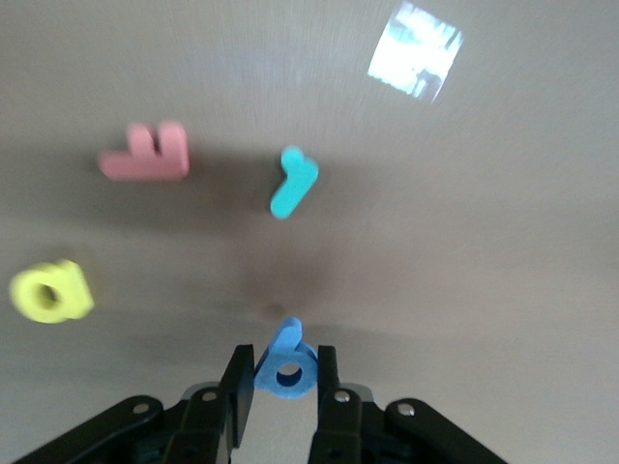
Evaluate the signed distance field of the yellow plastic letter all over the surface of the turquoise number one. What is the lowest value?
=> About 87 mm
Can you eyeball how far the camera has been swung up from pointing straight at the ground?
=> About 17 deg
